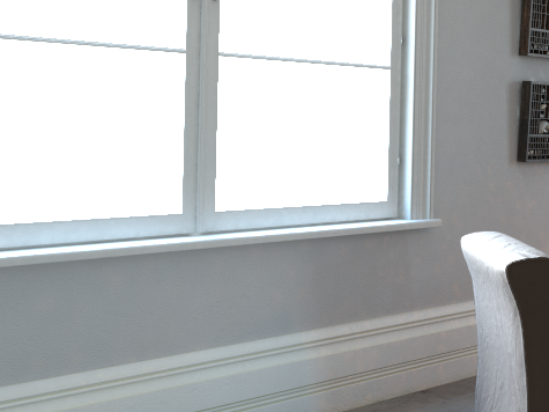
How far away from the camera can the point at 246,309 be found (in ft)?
13.2

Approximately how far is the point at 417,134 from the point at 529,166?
938 mm

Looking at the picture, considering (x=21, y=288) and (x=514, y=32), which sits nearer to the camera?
(x=21, y=288)

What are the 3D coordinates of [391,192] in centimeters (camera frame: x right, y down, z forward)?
(52, -6, 459)

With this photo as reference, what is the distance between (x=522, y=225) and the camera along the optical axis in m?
5.23

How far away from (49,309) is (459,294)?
7.12 feet

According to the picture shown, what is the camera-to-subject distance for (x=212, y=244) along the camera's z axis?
381 cm

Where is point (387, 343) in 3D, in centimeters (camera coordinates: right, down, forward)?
(50, 60, 453)

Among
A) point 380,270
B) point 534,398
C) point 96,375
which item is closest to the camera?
point 534,398

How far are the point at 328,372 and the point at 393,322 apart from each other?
45 cm

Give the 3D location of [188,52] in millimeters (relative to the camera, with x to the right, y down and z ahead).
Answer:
(-314, -566, 3795)

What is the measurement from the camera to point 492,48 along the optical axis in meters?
4.96

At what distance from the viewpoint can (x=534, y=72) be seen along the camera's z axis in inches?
205

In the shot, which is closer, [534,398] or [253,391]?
[534,398]

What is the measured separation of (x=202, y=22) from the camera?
381 cm

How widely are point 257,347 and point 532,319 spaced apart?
1192 millimetres

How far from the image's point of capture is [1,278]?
3349 millimetres

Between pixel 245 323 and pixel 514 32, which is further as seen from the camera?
pixel 514 32

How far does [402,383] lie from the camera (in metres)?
4.62

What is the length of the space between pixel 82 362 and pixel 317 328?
1.09m

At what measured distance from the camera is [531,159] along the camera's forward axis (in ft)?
16.9

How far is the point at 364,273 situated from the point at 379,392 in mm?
525

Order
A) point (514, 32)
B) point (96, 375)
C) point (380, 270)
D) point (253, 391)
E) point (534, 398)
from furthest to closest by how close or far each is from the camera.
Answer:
point (514, 32)
point (380, 270)
point (253, 391)
point (96, 375)
point (534, 398)
